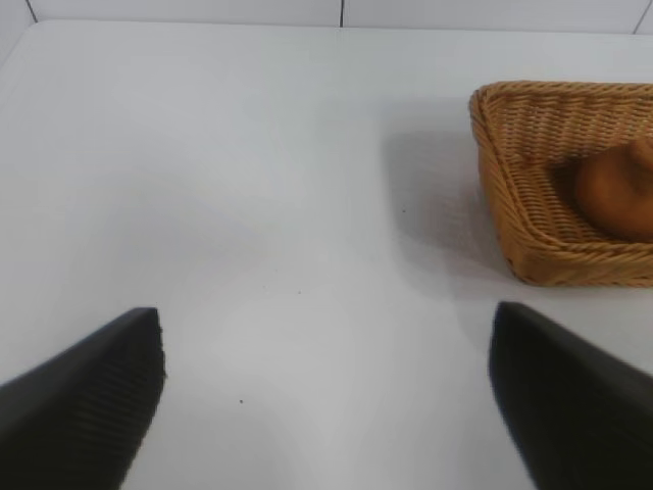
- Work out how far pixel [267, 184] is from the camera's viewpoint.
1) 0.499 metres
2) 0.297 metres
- 1) 0.499 metres
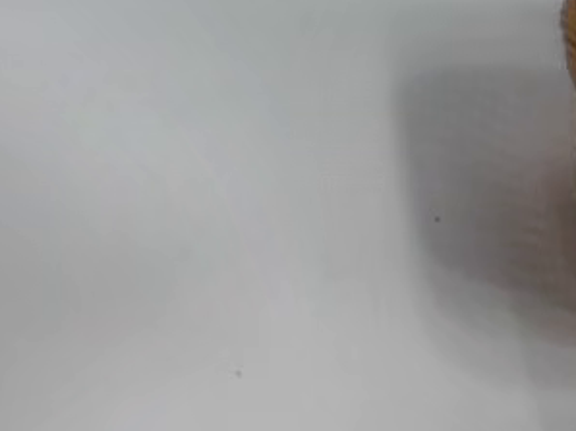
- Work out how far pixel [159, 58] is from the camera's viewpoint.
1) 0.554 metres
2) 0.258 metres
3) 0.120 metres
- 1) 0.554 metres
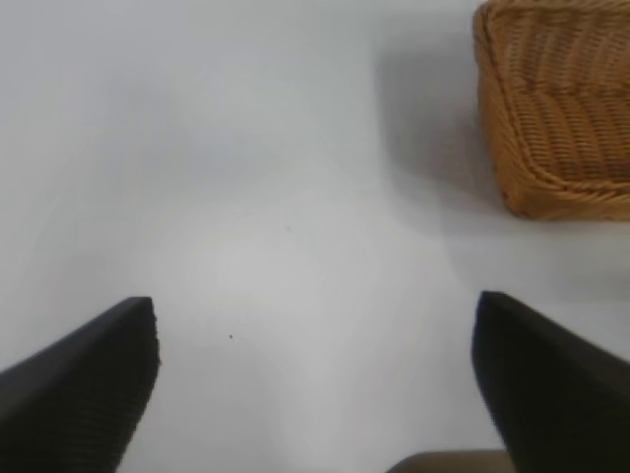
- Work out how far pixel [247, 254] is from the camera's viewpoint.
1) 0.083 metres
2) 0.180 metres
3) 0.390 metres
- 3) 0.390 metres
